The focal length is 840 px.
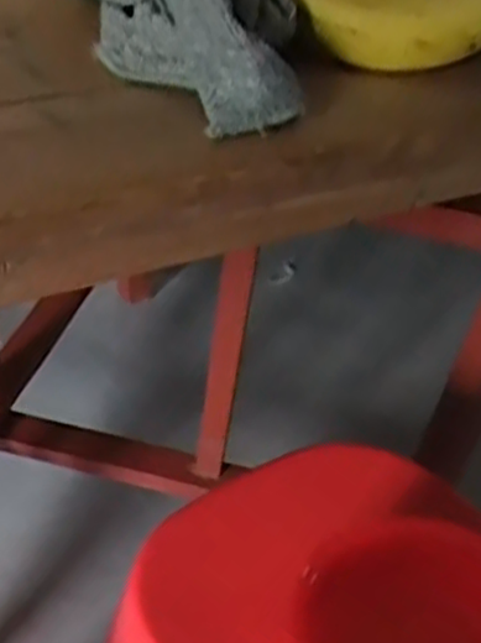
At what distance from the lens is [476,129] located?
47.7 centimetres

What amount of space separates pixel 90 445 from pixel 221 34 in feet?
2.407

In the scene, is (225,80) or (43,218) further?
(225,80)

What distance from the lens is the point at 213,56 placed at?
419mm

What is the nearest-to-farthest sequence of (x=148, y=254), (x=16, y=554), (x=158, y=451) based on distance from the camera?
(x=148, y=254)
(x=158, y=451)
(x=16, y=554)

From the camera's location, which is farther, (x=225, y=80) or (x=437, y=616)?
(x=437, y=616)

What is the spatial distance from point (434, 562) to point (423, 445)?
88.4 cm

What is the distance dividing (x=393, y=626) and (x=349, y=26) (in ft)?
1.194

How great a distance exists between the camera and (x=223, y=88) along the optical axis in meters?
0.420

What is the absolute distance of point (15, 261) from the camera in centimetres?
37.1

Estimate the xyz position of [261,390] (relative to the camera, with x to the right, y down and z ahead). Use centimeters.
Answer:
(3.6, 12.1, 146.0)

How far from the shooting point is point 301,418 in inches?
57.94

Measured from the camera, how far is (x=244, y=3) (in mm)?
437

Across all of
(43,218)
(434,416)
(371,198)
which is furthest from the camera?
(434,416)

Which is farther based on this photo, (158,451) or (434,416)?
(434,416)

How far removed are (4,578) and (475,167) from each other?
0.930 meters

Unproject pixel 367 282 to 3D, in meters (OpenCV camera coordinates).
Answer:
(0.236, -0.066, 1.623)

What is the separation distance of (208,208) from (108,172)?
4.9 centimetres

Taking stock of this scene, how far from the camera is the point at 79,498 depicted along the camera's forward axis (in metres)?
1.216

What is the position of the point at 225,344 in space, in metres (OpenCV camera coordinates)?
(-0.016, 0.026, 0.896)

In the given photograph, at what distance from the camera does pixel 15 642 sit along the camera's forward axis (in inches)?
39.66

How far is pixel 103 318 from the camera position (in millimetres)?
1418

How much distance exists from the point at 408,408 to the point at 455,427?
80 mm
